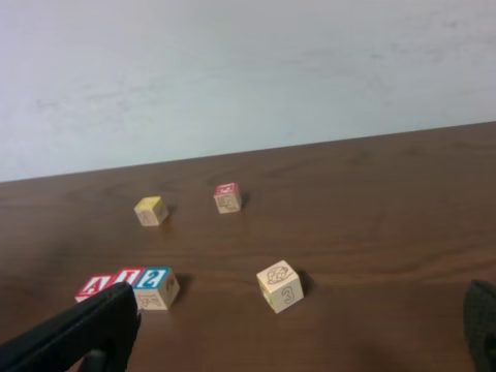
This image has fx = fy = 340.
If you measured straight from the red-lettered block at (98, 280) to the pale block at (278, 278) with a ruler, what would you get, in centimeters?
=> 19.6 cm
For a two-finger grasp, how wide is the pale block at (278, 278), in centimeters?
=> Approximately 3.5 cm.
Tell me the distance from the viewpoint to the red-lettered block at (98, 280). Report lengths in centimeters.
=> The depth is 34.8 cm.
